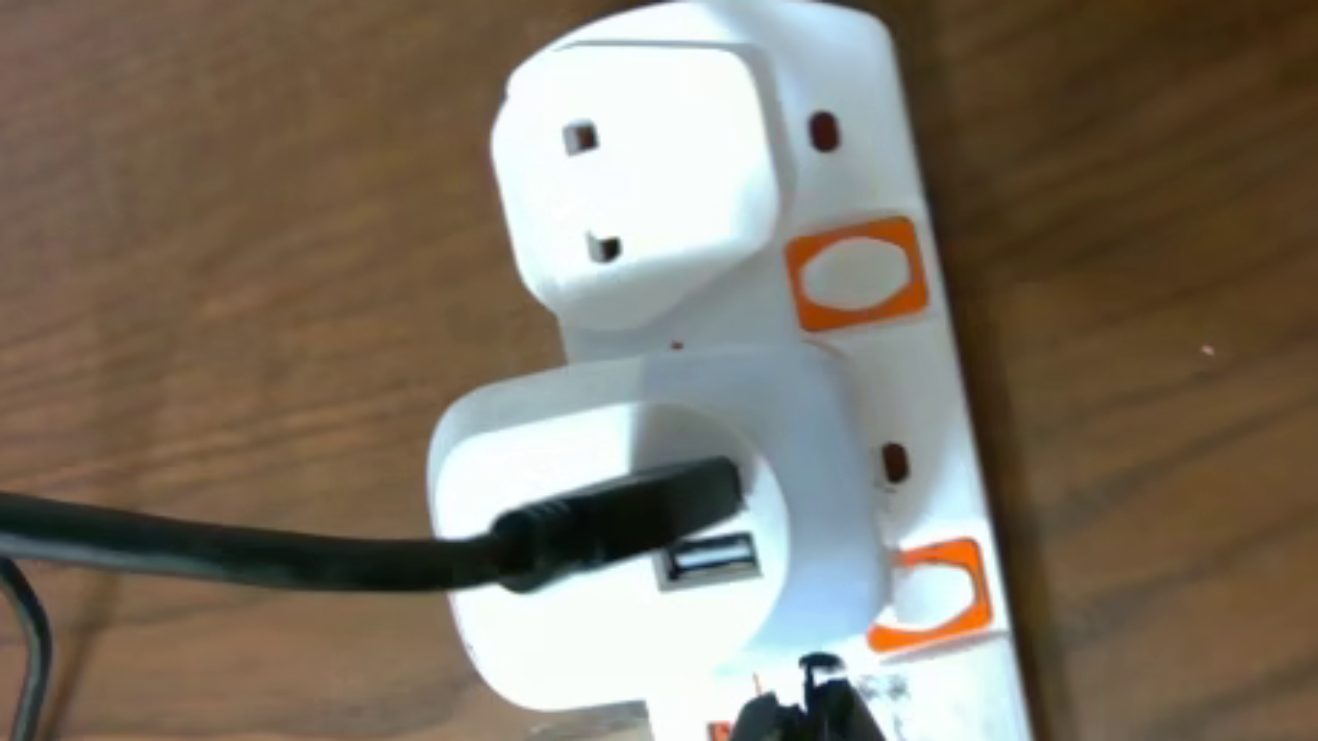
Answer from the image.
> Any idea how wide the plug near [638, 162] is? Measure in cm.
4.7
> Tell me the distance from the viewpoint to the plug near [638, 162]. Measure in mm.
153
